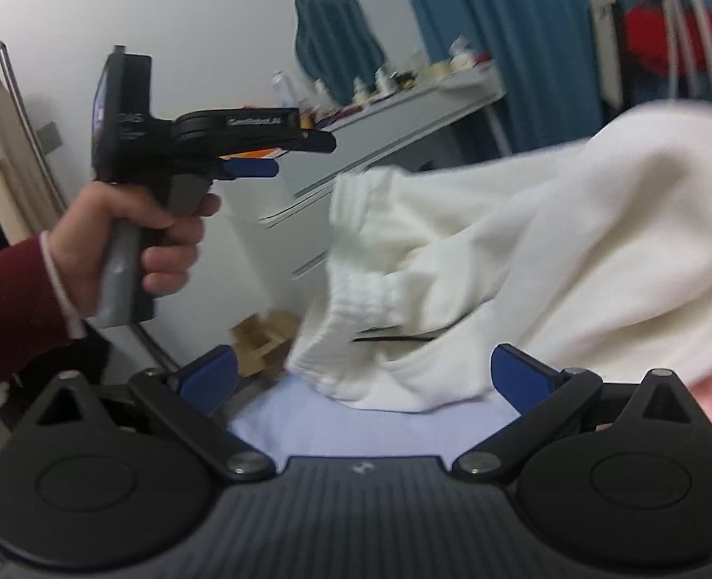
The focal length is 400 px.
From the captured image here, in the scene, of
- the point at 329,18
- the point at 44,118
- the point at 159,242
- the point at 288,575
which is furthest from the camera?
the point at 329,18

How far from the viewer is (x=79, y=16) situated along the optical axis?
33.34 inches

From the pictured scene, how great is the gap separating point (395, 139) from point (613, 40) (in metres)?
0.764

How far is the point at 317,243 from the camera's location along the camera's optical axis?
3.808 feet

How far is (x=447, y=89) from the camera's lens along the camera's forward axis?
4.274 ft

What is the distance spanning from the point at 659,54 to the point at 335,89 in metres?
1.274

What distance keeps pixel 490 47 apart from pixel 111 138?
172.3cm

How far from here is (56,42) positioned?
0.833 meters

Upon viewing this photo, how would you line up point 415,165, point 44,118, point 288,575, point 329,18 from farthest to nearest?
point 415,165 > point 329,18 > point 44,118 > point 288,575

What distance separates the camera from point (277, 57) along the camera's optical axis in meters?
1.348

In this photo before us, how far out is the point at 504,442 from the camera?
6.4cm

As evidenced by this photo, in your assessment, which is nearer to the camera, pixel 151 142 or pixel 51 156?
pixel 151 142

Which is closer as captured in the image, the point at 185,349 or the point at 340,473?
the point at 340,473

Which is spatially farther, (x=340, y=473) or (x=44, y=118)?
(x=44, y=118)

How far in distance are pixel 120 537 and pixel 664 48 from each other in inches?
56.78

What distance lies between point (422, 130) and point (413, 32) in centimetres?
80.2

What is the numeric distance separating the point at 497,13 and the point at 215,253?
4.859ft

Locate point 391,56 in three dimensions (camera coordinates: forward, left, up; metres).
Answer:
(1.624, -0.163, 1.078)

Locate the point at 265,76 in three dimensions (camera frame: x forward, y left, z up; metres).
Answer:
(1.345, 0.353, 0.809)

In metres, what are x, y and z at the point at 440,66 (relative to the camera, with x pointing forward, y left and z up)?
(1.458, -0.353, 0.931)

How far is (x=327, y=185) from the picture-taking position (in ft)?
3.693

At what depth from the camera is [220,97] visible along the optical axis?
4.152 feet

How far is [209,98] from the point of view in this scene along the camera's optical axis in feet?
4.087
